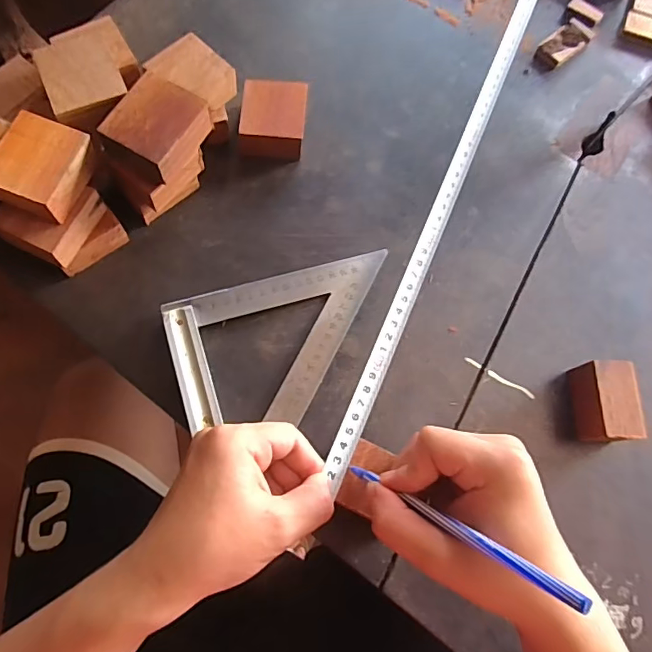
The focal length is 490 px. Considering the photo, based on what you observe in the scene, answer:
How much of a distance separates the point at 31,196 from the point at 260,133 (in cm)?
19.2

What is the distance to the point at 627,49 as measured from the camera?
533 mm

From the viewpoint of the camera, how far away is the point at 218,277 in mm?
399

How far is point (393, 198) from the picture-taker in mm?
440

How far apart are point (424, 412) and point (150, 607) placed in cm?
23.3

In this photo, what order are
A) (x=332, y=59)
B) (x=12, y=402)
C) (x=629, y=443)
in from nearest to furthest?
(x=629, y=443)
(x=332, y=59)
(x=12, y=402)

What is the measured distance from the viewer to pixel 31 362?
3.828 feet

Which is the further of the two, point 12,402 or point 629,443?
point 12,402

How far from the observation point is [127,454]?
55.1 cm

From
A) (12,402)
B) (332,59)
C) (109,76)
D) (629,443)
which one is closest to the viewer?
(109,76)

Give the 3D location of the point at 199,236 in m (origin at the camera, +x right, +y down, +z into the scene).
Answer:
(-0.108, -0.076, 0.408)

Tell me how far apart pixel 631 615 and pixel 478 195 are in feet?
1.108

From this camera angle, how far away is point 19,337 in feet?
3.758

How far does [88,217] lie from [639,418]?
16.66 inches

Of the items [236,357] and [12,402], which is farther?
[12,402]

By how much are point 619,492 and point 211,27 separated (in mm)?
534

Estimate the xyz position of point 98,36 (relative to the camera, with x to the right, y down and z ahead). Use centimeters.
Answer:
(-17.5, -22.1, 36.4)

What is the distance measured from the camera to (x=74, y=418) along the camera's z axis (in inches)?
21.62

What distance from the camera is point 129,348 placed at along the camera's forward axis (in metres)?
0.375

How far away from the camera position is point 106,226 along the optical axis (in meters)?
0.377

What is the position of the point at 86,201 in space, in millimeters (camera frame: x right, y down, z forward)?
(-179, -92, 350)

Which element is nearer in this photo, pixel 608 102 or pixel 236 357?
pixel 236 357

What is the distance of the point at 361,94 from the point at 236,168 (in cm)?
14.2
